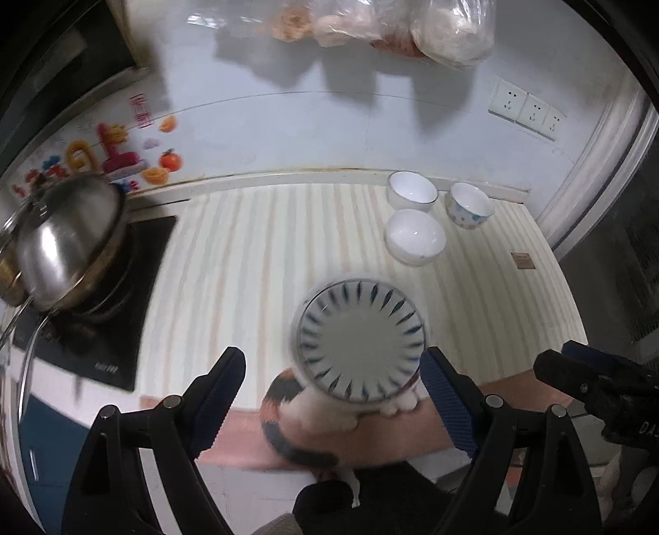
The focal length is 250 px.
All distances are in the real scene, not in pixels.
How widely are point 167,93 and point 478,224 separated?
0.703m

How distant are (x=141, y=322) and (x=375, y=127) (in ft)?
1.931

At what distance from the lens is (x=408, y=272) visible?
444 mm

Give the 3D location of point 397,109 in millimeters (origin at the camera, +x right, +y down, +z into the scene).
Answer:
(131, -328, 399)

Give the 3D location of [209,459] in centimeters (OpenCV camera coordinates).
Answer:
(-17.4, 26.4, 25.8)

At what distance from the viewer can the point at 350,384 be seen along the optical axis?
1.027 feet

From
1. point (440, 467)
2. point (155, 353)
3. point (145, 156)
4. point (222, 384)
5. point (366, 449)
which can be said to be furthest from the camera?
point (440, 467)

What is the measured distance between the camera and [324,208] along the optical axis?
51.2 cm

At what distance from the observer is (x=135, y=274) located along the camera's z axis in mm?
403

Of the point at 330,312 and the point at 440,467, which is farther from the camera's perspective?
the point at 440,467

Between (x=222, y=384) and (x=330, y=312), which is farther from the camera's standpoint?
(x=330, y=312)

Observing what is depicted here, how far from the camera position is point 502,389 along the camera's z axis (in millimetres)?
323

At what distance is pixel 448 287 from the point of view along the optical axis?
0.431 m

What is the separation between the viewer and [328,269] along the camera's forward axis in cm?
43.8

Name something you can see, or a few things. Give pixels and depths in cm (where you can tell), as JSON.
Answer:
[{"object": "striped counter", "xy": [246, 255], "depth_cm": 44.6}, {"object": "dark-rimmed white bowl", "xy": [412, 191], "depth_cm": 52.5}, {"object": "black cooktop", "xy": [98, 321]}, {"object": "dotted bowl", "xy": [470, 204]}, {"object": "plain white bowl", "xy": [414, 237], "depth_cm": 45.7}]

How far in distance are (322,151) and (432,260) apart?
0.320 metres

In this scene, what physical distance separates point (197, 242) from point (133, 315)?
201 millimetres

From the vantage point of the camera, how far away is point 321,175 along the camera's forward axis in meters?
0.534
